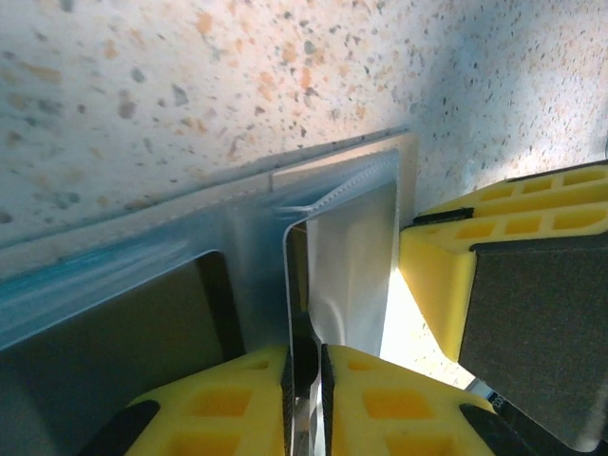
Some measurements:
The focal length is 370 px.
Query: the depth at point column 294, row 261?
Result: About 8.9 centimeters.
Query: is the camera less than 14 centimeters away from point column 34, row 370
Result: Yes.
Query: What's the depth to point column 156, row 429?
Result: About 5.4 centimeters.
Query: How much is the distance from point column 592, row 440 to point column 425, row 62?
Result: About 11.0 centimeters.
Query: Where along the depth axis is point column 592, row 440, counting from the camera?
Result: About 8.9 centimeters.
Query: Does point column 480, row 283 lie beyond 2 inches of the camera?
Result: Yes.
